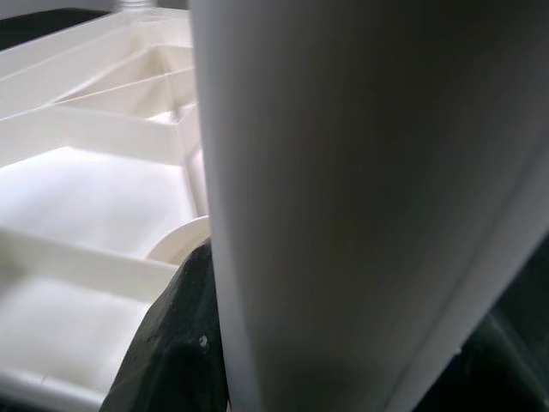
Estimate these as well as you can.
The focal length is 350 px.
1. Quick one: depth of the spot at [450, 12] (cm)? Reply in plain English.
The camera sees the spot at [450, 12] at a depth of 4.4 cm.
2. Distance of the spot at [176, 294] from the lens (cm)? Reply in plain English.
Seen from the camera, the spot at [176, 294] lies at a depth of 6.4 cm.
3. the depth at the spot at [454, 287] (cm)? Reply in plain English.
Looking through the camera, the spot at [454, 287] is about 6.3 cm away.
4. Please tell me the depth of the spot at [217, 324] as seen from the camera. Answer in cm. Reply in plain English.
The spot at [217, 324] has a depth from the camera of 6.1 cm.
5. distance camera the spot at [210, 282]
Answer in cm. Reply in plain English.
In this image, the depth of the spot at [210, 282] is roughly 6.5 cm.
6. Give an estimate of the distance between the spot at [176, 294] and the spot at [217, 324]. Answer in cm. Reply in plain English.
The 3D distance between the spot at [176, 294] and the spot at [217, 324] comes to 1.0 cm.
